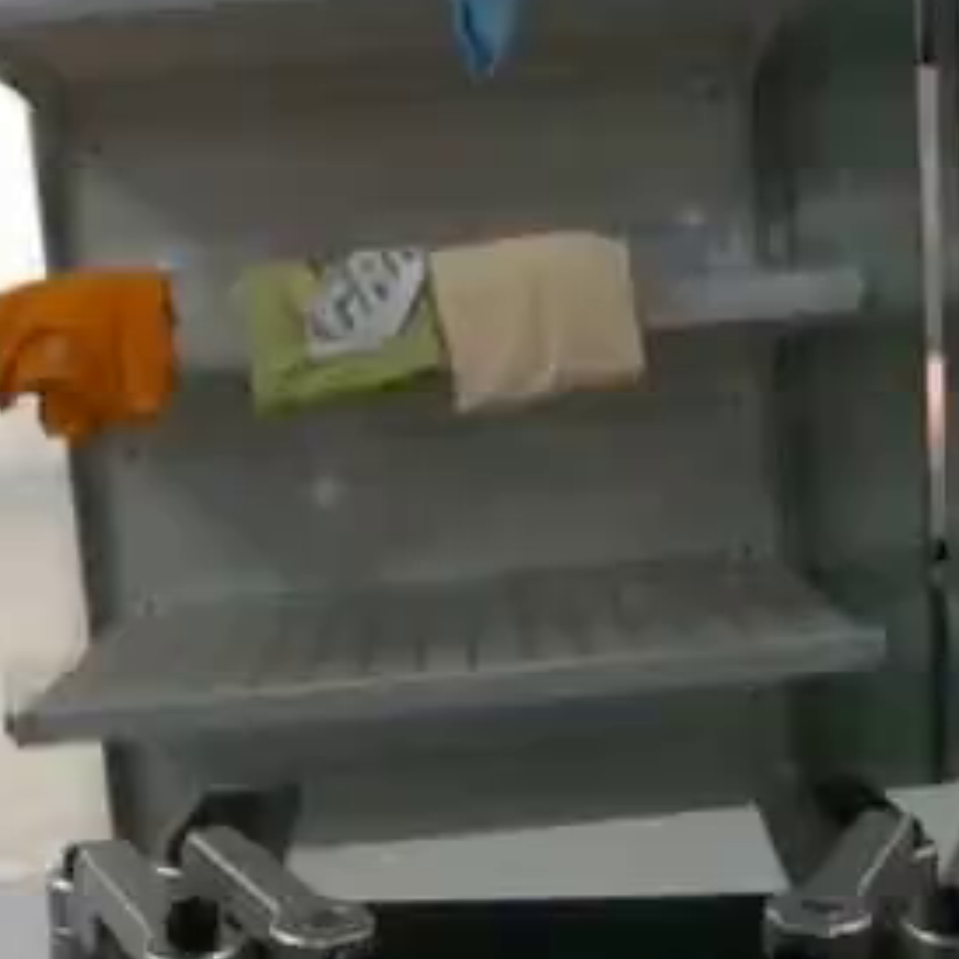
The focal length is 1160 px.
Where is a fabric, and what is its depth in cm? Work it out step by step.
Position in the image: (537, 292)
Endpoints: (442, 332), (632, 302)
Apparent span = √((632 - 442)² + (332 - 302)²) = 192 px
Physical span ≈ 18.7 cm
Depth = focal length · physical span / apparent span = 1160 · 18.7 / 192 = 113.0 cm
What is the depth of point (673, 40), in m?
1.367
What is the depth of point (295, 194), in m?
1.500
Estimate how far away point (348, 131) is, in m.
1.487
